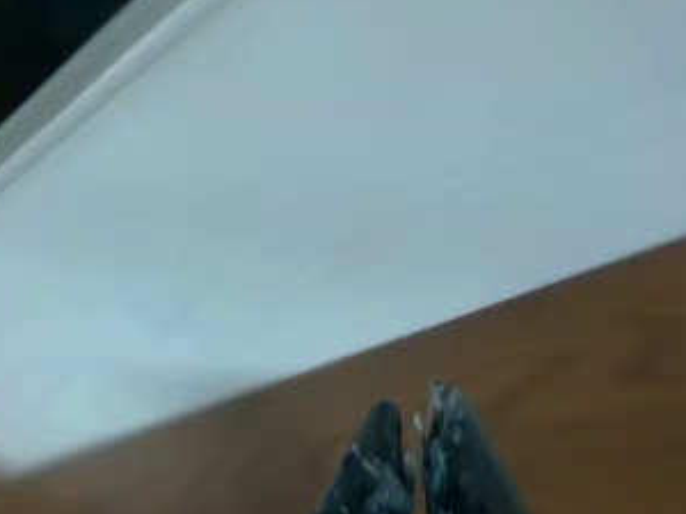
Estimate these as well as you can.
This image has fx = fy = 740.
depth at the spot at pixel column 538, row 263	59.3 cm
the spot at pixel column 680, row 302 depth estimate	52.1 cm
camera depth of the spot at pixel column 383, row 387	70.9 cm
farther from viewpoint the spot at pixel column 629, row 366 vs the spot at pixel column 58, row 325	The spot at pixel column 58, row 325
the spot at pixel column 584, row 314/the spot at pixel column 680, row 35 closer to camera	The spot at pixel column 680, row 35
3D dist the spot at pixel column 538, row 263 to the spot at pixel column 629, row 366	11.0 cm
